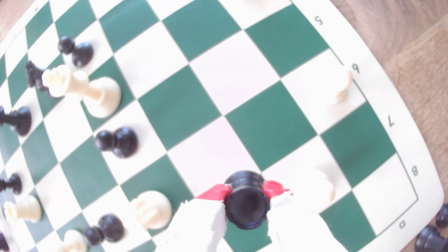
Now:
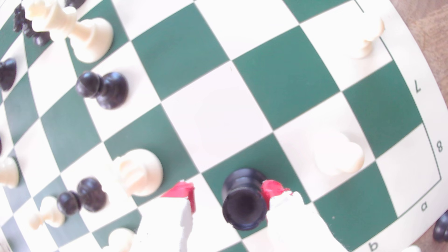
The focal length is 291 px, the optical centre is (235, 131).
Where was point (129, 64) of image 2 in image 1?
[137, 119]
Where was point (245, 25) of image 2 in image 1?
[234, 82]
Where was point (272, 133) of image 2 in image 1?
[260, 174]
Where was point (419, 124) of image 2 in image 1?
[393, 154]
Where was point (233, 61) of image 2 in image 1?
[225, 116]
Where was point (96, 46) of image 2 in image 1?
[107, 104]
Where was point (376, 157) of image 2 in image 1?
[352, 187]
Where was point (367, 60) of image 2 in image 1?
[342, 104]
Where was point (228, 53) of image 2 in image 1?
[220, 109]
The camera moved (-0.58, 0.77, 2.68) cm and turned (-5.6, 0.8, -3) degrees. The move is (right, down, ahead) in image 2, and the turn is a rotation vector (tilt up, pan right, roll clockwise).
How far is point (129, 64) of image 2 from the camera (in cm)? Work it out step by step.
Same point in image 1: (137, 119)
Lens distortion: too large to triangulate
Depth ≈ 13.0 cm
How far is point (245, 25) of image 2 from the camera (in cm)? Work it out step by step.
Same point in image 1: (234, 82)
Lens distortion: too large to triangulate
Depth ≈ 12.6 cm
